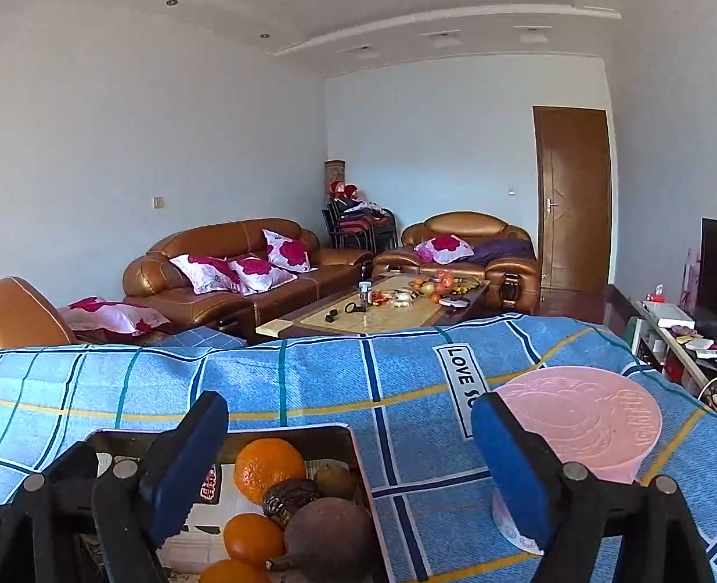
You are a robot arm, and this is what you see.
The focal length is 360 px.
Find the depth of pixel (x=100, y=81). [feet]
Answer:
5.7 feet
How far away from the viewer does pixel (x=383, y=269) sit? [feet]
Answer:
11.0 feet
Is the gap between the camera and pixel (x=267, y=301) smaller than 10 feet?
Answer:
yes
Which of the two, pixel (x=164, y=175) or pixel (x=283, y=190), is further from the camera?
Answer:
pixel (x=283, y=190)
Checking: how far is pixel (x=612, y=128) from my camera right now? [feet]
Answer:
9.8 feet
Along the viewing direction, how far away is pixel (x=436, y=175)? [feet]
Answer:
13.0 feet
